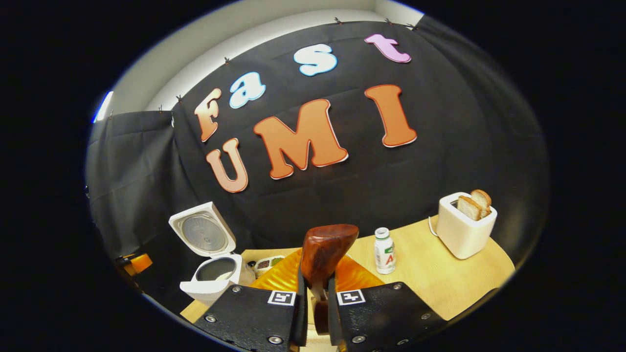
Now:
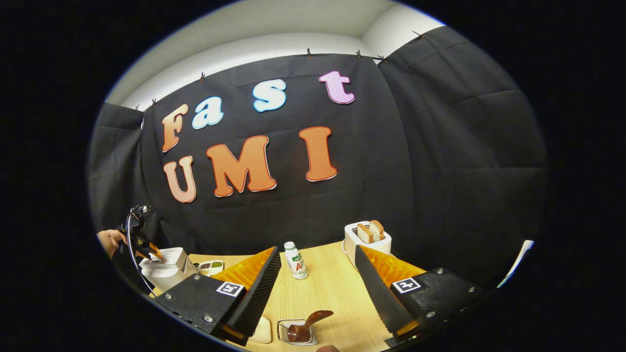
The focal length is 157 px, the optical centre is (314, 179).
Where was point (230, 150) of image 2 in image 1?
[283, 121]
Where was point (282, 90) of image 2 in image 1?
[329, 52]
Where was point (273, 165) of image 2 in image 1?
[341, 131]
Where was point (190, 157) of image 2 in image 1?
[234, 140]
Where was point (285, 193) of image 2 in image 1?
[357, 166]
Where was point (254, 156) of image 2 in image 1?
[315, 124]
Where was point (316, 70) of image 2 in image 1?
[357, 33]
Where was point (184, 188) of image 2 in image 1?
[233, 176]
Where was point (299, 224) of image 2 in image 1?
[377, 202]
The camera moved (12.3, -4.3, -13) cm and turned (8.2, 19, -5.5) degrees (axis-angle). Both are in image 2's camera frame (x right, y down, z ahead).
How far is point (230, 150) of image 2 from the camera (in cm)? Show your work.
Match in image 1: (283, 121)
Lens distortion: too large to triangulate
Estimated depth ≈ 73.3 cm
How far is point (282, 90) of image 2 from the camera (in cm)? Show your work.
Match in image 1: (329, 52)
Lens distortion: too large to triangulate
Estimated depth ≈ 73.8 cm
